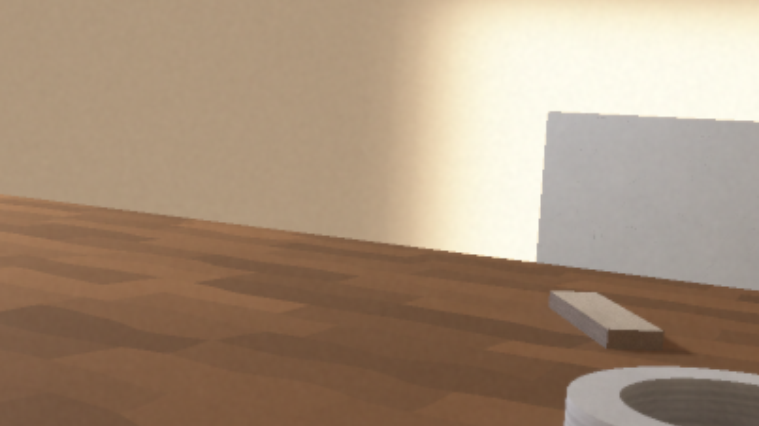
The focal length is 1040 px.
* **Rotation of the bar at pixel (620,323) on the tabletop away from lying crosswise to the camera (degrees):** 85
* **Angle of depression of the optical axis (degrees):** 5
